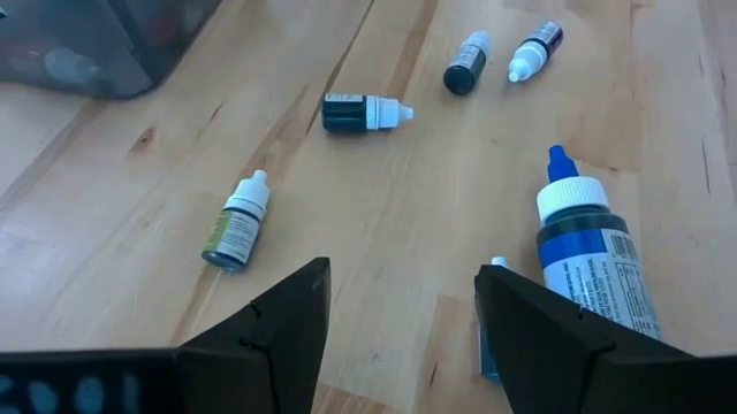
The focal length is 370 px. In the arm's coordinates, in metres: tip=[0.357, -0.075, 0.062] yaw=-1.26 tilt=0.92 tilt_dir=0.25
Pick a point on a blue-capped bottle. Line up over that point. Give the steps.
Blue-capped bottle: pixel (582, 248)
Going straight down, the gripper lands at: (387, 327)
Error right in the image: about 0.070 m
Error up in the image: about 0.019 m
Image right, in the arm's axes = (cos(yaw), sin(yaw)) = (cos(-1.26), sin(-1.26)) = (0.306, -0.952)
Image up, in the arm's axes = (-sin(yaw), cos(yaw)) = (0.952, 0.306)
Move = error right * image right + error up * image up = 0.070 * (0.306, -0.952) + 0.019 * (0.952, 0.306) = (0.040, -0.061) m
Target = tip + move = (0.357, -0.075) + (0.040, -0.061) = (0.397, -0.136) m
Distance to move = sqrt(0.040^2 + (-0.061)^2) = 0.073 m
Lined up before moving (within 0.02 m)? 0.073 >= 0.02, so no
